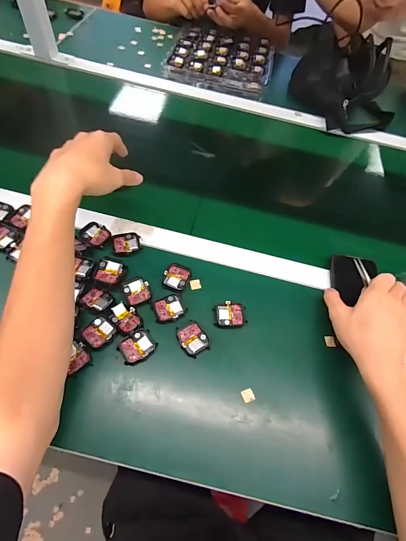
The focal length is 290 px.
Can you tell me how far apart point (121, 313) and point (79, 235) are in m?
0.152

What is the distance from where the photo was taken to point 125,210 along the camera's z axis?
0.570 meters

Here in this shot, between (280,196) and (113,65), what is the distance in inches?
30.08

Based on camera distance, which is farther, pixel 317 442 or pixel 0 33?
pixel 0 33

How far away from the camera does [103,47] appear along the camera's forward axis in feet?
2.577

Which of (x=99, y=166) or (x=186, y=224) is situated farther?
(x=186, y=224)

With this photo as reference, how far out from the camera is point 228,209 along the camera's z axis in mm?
630

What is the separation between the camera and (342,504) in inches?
12.58

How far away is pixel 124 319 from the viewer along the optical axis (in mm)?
396

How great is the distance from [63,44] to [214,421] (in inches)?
37.53

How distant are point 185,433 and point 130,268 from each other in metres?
0.240

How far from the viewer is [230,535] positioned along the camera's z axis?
1.357 feet

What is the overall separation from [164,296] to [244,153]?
3.136 ft

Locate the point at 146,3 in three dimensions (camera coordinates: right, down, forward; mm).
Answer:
(-188, -875, 1007)

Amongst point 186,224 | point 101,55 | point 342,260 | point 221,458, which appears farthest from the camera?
point 101,55

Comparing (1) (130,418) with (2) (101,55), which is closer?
(1) (130,418)

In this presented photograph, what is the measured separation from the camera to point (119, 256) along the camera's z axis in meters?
0.446

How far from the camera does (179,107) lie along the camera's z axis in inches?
39.67

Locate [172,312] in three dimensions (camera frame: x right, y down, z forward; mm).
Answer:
(-45, 61, 413)

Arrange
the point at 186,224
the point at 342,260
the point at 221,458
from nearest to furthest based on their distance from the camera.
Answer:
the point at 221,458
the point at 342,260
the point at 186,224

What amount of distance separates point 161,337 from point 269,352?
151 millimetres

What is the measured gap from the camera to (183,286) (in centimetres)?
43.9

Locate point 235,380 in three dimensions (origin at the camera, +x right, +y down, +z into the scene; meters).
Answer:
(0.043, 0.150, 0.386)
